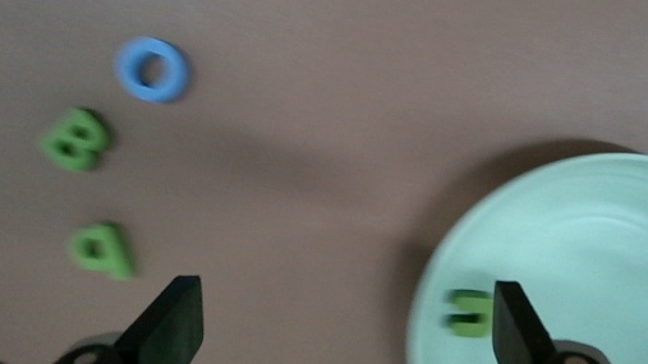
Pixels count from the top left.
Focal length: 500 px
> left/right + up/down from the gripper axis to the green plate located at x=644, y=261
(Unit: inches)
Right 6.0 inches, down 1.0 inches.
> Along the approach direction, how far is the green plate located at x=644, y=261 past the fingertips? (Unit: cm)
~9.9 centimetres.
